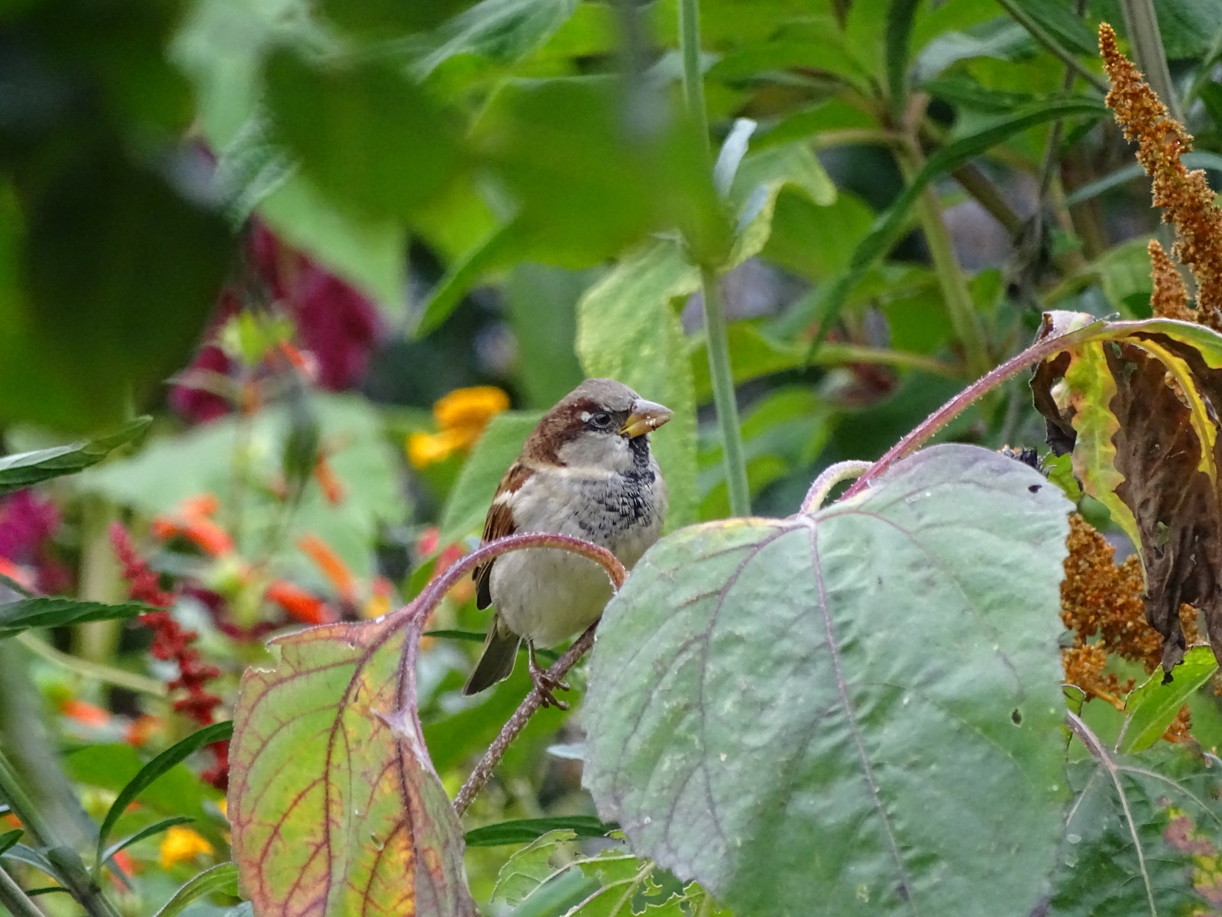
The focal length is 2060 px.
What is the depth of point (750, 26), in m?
1.077
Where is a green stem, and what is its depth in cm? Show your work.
Location: (725, 395)
Opposite edges: (708, 268), (742, 515)
Span in pixels = √((742 - 708)² + (515 - 268)²) = 249 px
Real span ≈ 10.7 cm
Depth = focal length × real span / span in pixels = 2060 × 10.7 / 249 = 88.5 cm
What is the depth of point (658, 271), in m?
1.004
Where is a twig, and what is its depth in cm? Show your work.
Location: (968, 397)
Opposite edges: (841, 498), (1100, 322)
Span in pixels = √((1100 - 841)² + (498 - 322)²) = 313 px
Real span ≈ 11.0 cm
Depth = focal length × real span / span in pixels = 2060 × 11.0 / 313 = 72.4 cm
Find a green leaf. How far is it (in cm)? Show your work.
Location: (934, 171)
Opposite edges: (812, 345), (1073, 98)
Span in pixels = √((1073 - 812)² + (345 - 98)²) = 359 px
Real span ≈ 16.5 cm
Depth = focal length × real span / span in pixels = 2060 × 16.5 / 359 = 94.7 cm
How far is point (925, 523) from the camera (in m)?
0.669
